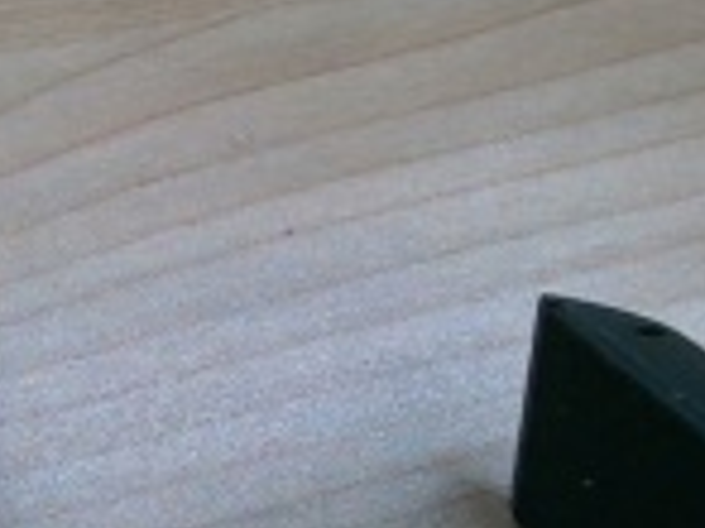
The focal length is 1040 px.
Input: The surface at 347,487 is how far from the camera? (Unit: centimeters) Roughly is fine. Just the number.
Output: 11
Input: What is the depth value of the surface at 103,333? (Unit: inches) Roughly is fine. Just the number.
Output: 5
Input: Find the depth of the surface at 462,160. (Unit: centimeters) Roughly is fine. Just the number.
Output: 14
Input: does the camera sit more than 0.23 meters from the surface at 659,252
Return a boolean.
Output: False
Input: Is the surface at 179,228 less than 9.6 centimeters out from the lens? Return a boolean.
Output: False
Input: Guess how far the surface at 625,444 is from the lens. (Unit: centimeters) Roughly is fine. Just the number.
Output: 8
